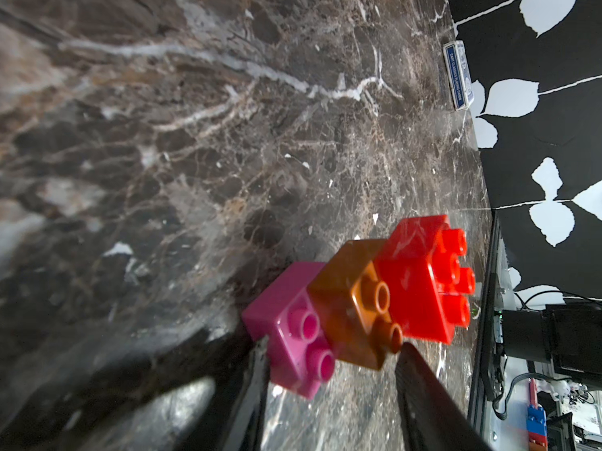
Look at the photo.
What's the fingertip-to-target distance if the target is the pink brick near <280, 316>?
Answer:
0.023 m
